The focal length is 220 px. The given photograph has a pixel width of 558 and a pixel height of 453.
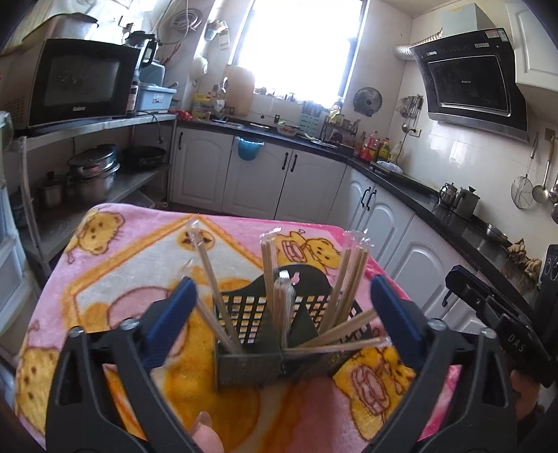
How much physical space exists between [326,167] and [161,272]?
53.85 inches

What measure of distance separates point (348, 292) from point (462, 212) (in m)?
1.10

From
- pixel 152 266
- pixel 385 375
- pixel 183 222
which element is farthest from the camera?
pixel 183 222

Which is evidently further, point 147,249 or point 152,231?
point 152,231

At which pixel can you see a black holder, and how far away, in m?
(251, 363), 0.183 m

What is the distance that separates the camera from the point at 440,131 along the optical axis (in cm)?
118.3

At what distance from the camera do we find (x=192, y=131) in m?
1.32

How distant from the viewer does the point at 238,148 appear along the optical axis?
1354 mm

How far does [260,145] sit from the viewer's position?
1.33 metres

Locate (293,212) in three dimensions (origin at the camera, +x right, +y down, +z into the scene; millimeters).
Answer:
(109, -109, 1661)

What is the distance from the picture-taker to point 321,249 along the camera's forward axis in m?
0.59

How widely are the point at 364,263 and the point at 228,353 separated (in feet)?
0.61

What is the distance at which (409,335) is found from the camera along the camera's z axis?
6.7cm

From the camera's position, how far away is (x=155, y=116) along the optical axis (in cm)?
94.7

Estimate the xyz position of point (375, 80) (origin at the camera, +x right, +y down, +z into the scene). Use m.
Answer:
(0.944, -1.433, 1.634)

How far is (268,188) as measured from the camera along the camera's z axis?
155.7 cm

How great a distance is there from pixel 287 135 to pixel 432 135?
119.9 cm

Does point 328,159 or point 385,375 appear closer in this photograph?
point 385,375
